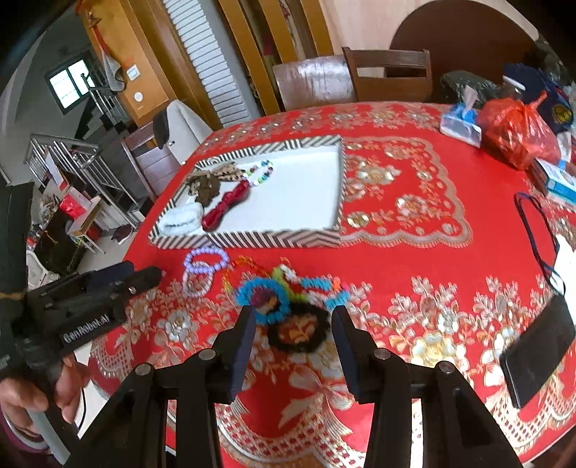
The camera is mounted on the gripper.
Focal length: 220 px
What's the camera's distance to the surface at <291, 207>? Roughly 32.6 centimetres.
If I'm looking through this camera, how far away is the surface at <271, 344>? Roughly 22.2 centimetres.
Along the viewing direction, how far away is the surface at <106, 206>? Roughly 182.9 centimetres.
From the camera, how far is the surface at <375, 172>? Roughly 33.0 centimetres.
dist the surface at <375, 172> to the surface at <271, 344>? Roughly 30.2 centimetres.
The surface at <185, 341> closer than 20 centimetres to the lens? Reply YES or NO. NO.
